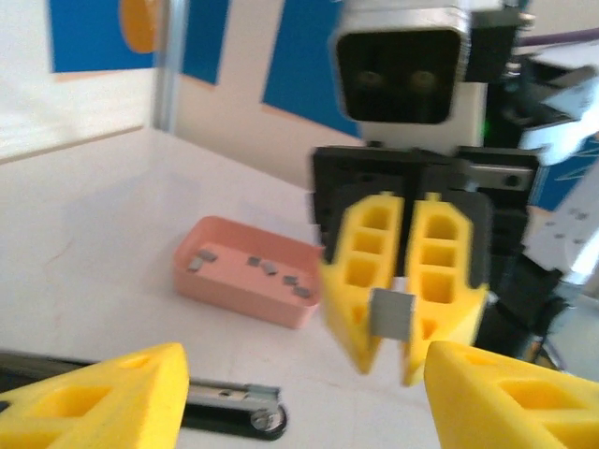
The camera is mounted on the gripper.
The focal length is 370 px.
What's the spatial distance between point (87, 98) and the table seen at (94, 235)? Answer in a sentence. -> Measured in 3D, the distance from point (87, 98) to the table seen at (94, 235) is 0.341 m.
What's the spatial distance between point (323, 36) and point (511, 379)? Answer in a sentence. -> Measured in 3D, the distance from point (323, 36) to point (511, 379) is 0.752 m.
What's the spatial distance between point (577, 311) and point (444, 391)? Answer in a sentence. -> Measured in 3D, the distance from point (577, 311) to point (444, 391) is 0.763 m.
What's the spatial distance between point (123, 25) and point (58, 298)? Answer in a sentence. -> Measured in 3D, the distance from point (123, 25) to point (58, 298) is 0.559 m.
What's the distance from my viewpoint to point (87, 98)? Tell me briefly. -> The picture puts point (87, 98) at a depth of 0.680 m.
